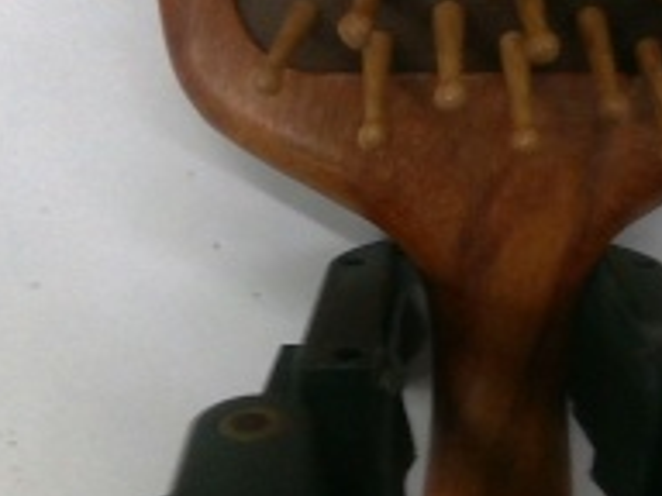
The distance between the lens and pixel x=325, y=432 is 0.068 metres.
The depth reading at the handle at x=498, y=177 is 0.076 metres.
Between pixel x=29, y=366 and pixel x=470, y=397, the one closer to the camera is pixel x=470, y=397.
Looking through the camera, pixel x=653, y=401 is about 0.064 metres away.
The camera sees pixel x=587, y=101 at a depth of 0.071 metres.
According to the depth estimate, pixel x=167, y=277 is 0.105 metres from the camera.
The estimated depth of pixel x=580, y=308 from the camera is 0.080 metres.
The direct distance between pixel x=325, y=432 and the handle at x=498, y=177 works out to 0.031 metres.
